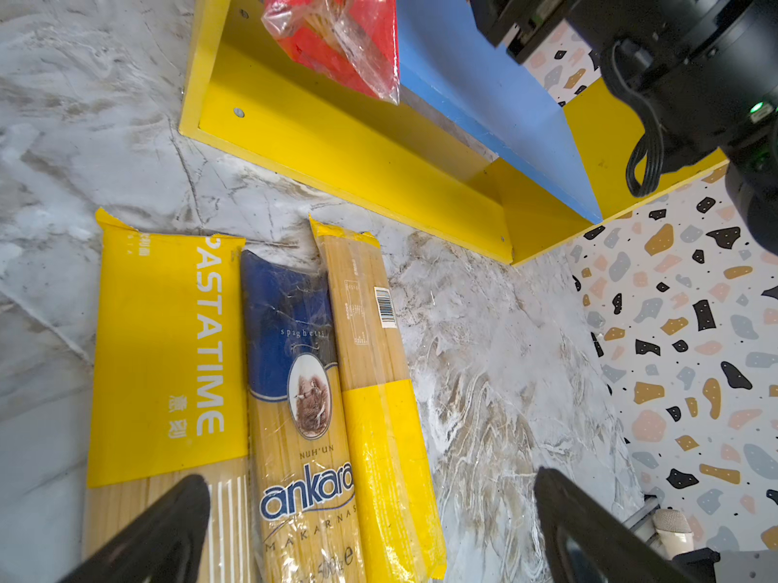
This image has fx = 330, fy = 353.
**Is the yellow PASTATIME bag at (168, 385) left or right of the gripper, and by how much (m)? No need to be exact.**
0.12m left.

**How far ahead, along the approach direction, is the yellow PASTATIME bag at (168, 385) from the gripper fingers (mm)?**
89mm more.

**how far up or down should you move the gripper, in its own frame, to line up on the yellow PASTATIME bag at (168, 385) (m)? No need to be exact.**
Move the gripper 0.03m down.

